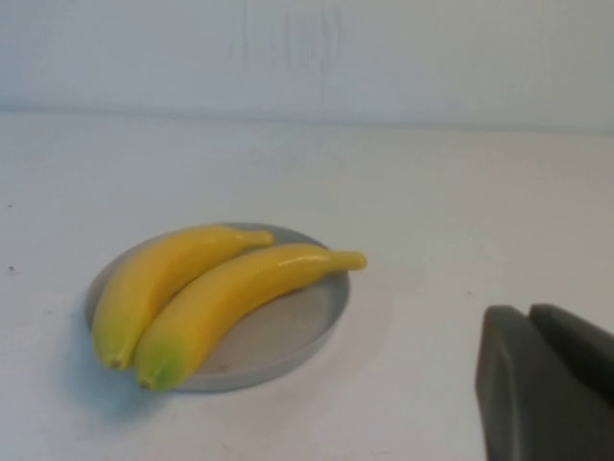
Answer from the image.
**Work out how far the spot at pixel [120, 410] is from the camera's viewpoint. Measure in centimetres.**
34.0 cm

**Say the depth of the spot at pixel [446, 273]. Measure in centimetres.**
46.6 cm

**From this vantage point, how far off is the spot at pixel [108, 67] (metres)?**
0.776 m

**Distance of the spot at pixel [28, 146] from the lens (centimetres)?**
69.2 cm

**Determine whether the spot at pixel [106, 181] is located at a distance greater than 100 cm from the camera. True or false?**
false

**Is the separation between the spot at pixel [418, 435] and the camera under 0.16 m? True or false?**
false

